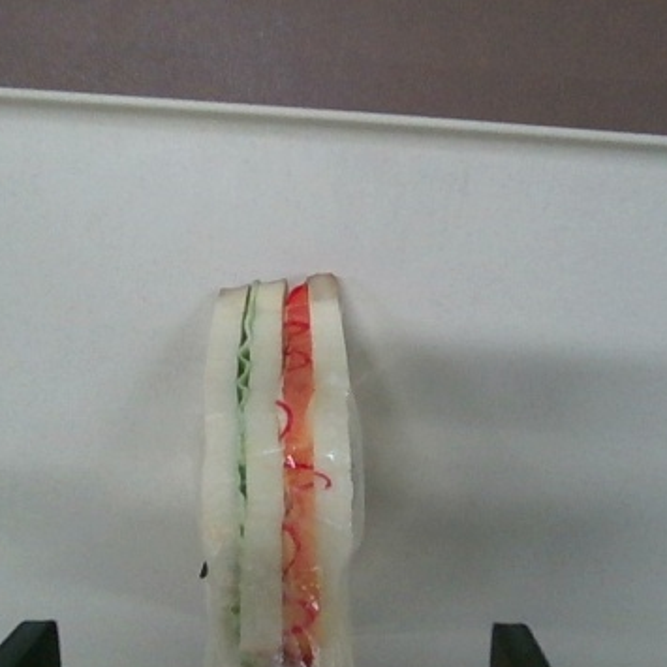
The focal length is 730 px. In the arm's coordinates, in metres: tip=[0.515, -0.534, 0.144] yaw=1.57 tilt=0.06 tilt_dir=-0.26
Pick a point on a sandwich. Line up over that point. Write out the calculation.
Sandwich: pixel (277, 504)
Going straight down, the gripper lands at: (298, 522)
Offset right in the image ≈ -0.006 m
Offset up in the image ≈ 0.005 m
Image right, in the arm's axes = (cos(yaw), sin(yaw)) = (cos(1.57), sin(1.57)) = (0.001, 1.000)
Image up, in the arm's axes = (-sin(yaw), cos(yaw)) = (-1.000, 0.001)
Move = offset right × image right + offset up × image up = -0.006 × (0.001, 1.000) + 0.005 × (-1.000, 0.001) = (-0.005, -0.006) m
Target = tip + move = (0.515, -0.534) + (-0.005, -0.006) = (0.510, -0.540) m
Distance to move = √((-0.005)² + (-0.006)²) = 0.008 m
Lined up to begin with (within 0.02 m)? 0.008 < 0.02, so yes
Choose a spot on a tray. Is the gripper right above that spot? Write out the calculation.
Tray: pixel (594, 410)
Going straight down, the gripper lands at: (298, 522)
Offset right in the image ≈ 0.116 m
Offset up in the image ≈ 0.015 m
Image right, in the arm's axes = (cos(yaw), sin(yaw)) = (cos(1.57), sin(1.57)) = (0.001, 1.000)
Image up, in the arm's axes = (-sin(yaw), cos(yaw)) = (-1.000, 0.001)
Move = offset right × image right + offset up × image up = 0.116 × (0.001, 1.000) + 0.015 × (-1.000, 0.001) = (-0.015, 0.116) m
Target = tip + move = (0.515, -0.534) + (-0.015, 0.116) = (0.500, -0.418) m
Distance to move = √((-0.015)² + 0.116²) = 0.117 m
Lined up (within 0.02 m)? 0.117 ≥ 0.02, so no
